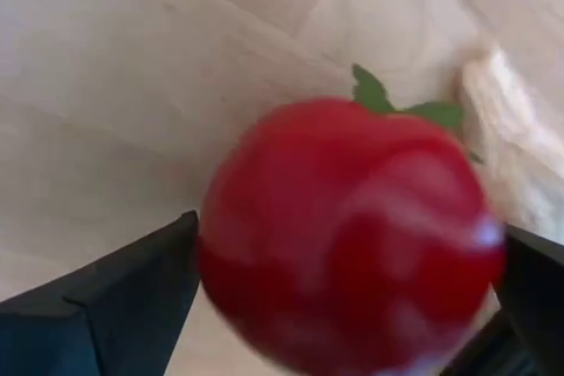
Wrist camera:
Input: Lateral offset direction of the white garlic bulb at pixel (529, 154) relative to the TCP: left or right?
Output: right
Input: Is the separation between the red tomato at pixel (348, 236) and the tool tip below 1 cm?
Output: no
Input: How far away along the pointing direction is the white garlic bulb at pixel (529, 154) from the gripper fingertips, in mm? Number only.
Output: 14
